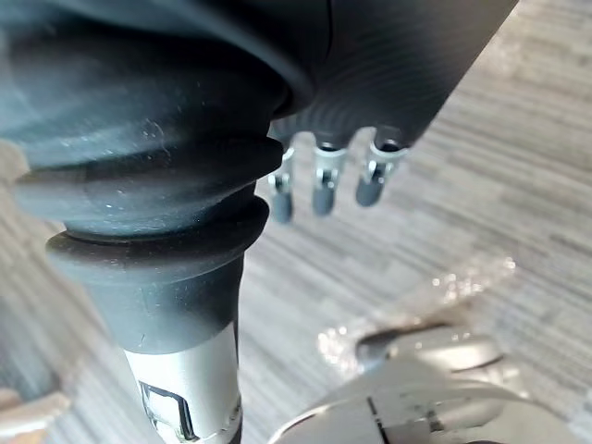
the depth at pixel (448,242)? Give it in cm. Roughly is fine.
55
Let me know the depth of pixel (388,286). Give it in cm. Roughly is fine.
57
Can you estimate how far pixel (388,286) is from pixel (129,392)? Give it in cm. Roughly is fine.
71
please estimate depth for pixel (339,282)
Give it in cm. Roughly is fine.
61
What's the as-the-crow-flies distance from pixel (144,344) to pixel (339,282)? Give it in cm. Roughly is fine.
55
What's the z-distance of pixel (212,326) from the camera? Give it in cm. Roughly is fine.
8
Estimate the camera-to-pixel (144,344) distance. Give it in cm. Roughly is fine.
8
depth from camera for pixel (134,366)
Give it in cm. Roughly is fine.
9
